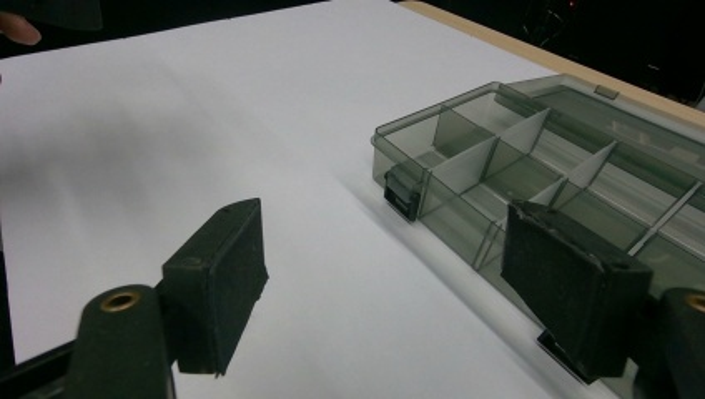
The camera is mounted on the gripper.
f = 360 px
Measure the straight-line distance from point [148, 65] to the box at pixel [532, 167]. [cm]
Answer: 37.0 cm.
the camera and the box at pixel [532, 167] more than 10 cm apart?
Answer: Yes.
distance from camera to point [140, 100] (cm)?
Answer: 32.2 cm.
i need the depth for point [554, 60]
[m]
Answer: 0.461 m.
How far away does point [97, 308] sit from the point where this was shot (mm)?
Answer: 61 mm.
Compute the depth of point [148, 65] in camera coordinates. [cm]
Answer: 36.7 cm.
